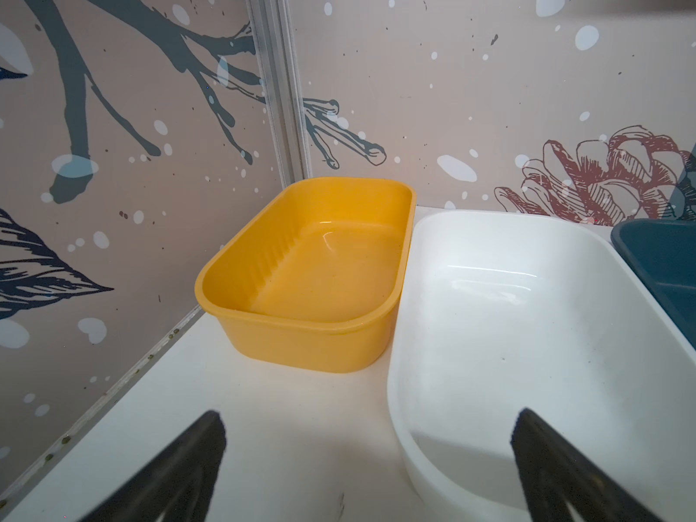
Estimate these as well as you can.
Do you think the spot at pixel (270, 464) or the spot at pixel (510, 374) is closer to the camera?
The spot at pixel (270, 464).
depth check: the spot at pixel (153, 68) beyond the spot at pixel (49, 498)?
Yep.
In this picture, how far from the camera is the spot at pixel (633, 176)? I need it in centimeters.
37.0 cm.
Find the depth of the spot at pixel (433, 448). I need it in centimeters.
18.9 cm.
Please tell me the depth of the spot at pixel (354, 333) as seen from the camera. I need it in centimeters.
20.0 cm.
